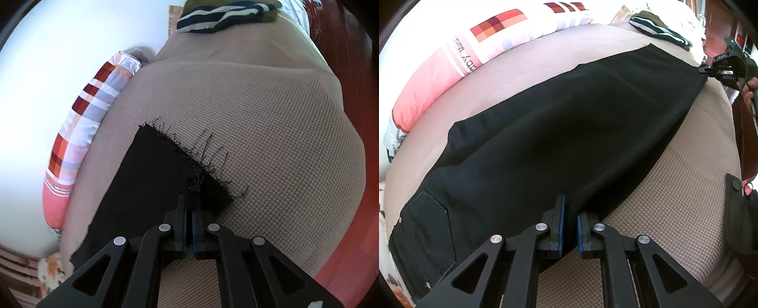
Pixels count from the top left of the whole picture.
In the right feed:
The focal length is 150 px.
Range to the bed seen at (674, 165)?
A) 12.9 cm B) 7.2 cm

A

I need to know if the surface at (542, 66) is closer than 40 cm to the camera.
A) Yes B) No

A

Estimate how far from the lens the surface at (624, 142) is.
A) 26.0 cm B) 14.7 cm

B

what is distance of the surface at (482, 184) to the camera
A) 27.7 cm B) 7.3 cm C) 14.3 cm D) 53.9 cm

C

